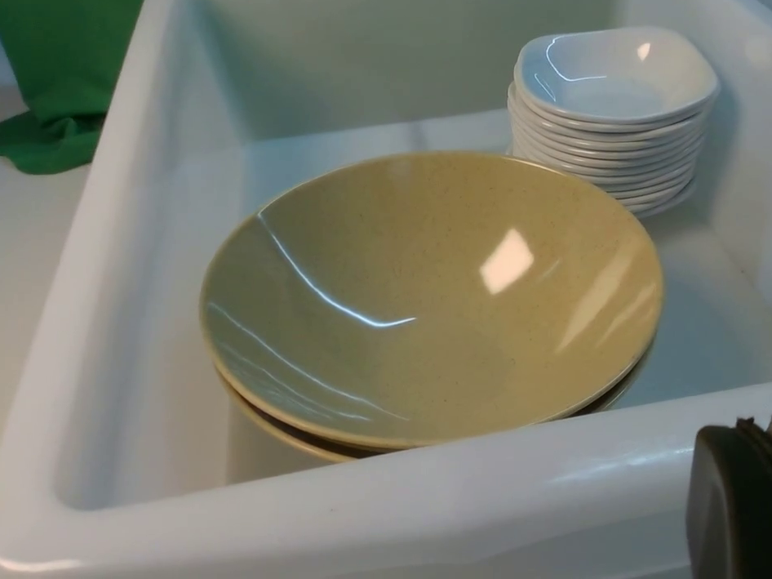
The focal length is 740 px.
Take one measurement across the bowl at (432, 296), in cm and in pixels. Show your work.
Physical size ≈ 21.5 cm
Edge pixels: (205, 341), (655, 252)
Size in pixels = sqrt((655 - 205)^2 + (341 - 252)^2) = 459 px
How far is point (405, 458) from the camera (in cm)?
22.7
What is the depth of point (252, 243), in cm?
39.8
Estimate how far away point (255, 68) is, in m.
0.61
